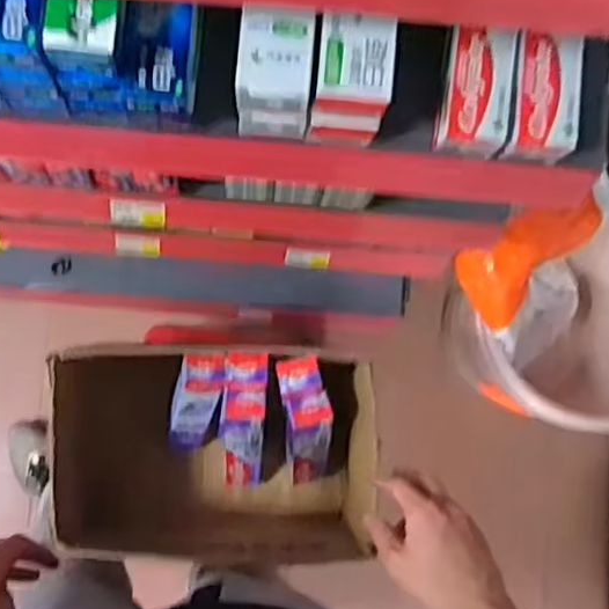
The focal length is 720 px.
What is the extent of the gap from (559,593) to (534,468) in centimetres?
24.7

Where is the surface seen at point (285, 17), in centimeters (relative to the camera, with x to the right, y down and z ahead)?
(-1.6, -20.2, 52.8)

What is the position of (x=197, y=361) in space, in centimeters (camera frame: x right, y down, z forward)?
(-12.4, 6.6, 80.8)

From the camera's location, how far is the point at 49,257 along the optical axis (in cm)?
121.7

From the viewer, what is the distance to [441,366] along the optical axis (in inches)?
59.36

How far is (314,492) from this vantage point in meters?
0.978

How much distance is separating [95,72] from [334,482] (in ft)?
2.144

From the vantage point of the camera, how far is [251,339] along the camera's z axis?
1.312m

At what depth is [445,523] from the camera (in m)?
0.572

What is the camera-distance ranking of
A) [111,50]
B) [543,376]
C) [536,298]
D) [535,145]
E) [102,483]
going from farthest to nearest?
[543,376]
[536,298]
[102,483]
[535,145]
[111,50]

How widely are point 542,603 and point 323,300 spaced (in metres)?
0.775

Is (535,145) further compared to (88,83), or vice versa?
(535,145)

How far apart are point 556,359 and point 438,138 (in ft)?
3.331

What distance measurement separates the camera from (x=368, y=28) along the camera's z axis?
0.533m

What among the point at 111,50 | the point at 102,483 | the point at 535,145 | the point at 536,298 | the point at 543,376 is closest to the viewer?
the point at 111,50

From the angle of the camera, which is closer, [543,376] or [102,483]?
[102,483]

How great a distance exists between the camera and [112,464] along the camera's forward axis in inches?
35.21

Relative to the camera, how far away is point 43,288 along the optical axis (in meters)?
1.243

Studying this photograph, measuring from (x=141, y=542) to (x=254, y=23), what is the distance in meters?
0.652

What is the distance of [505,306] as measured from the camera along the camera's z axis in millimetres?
1076

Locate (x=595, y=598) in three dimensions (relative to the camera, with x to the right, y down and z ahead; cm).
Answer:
(55.6, 57.4, 145.5)

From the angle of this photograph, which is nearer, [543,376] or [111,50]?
[111,50]

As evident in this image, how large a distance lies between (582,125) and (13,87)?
436mm
